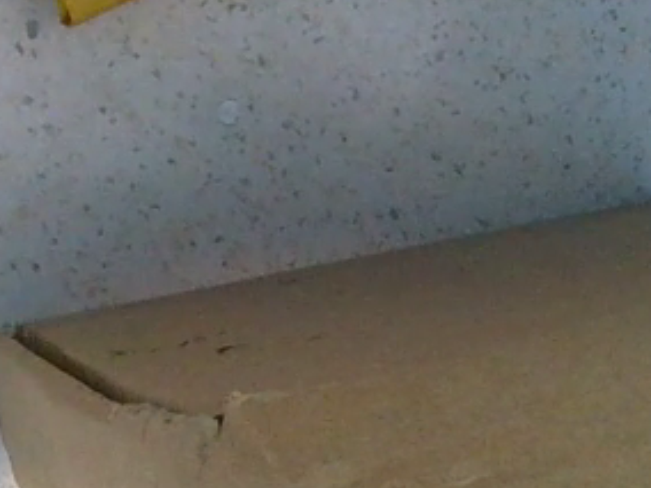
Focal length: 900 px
Operator: How far back from the lens is the surface at [60, 230]? A rough figure will do.
Robot: ~0.27 m
Operator: Seen from the camera, which is farther off, the surface at [615, 166] or the surface at [60, 76]?
Robot: The surface at [615, 166]
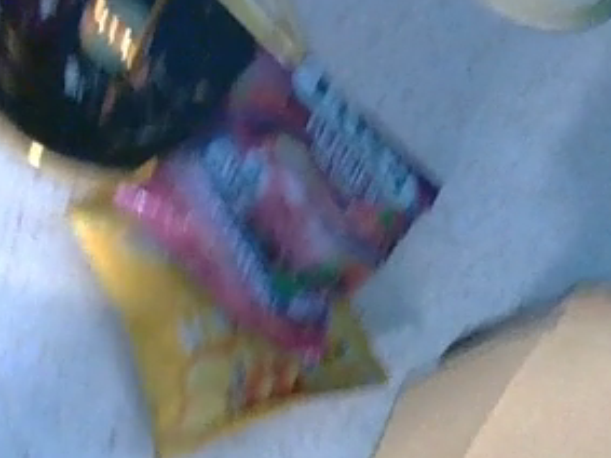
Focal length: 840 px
Operator: How far back from the lens is the surface at [147, 167]? A rough figure will do.
Robot: ~0.39 m
Operator: Seen from the camera, which is farther off, the surface at [376, 141] or the surface at [603, 411]?
Robot: The surface at [376, 141]
